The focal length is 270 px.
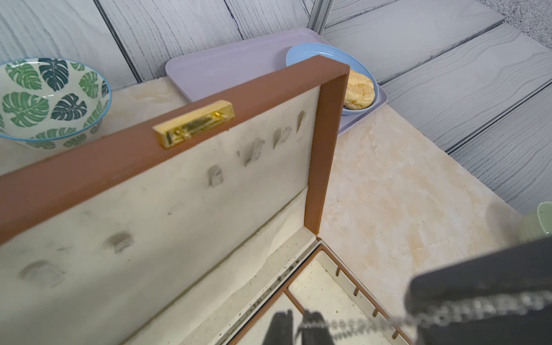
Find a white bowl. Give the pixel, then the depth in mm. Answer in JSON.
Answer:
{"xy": [38, 102], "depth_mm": 332}

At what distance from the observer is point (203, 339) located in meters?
0.211

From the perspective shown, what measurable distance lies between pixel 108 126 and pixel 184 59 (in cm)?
16.2

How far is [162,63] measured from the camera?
1.455ft

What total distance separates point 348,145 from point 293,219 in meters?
0.240

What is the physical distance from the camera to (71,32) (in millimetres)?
334

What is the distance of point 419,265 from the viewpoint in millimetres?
365

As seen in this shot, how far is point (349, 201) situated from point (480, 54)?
0.379 meters

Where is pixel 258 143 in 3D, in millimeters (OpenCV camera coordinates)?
(-10, -16, 161)

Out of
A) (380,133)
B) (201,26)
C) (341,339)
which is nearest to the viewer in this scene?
(341,339)

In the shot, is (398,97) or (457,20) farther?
(398,97)

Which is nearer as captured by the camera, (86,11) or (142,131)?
(142,131)

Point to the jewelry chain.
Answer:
(353,324)

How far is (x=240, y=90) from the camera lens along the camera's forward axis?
0.427ft

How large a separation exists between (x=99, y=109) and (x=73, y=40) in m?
0.087

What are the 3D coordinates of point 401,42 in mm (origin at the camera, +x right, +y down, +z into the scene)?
(266, -257, 551)

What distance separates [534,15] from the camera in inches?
16.77

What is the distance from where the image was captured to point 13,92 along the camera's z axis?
314 millimetres

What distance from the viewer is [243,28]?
0.521 meters
